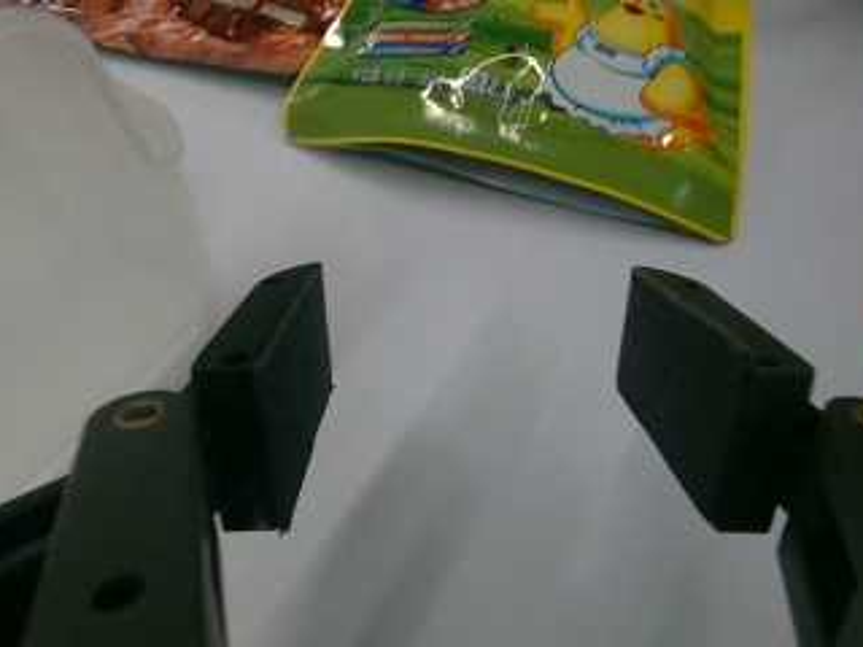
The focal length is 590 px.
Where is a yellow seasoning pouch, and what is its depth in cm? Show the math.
Pixel: (570, 101)
Edges: (290, 95), (742, 121)
Apparent span = √((742 - 290)² + (121 - 95)²) = 453 px
Physical span ≈ 15.4 cm
Distance = focal length · physical span / apparent span = 590 · 15.4 / 453 = 20.1 cm
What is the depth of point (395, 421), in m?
0.148
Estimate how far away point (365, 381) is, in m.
0.154
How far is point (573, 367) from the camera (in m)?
0.157
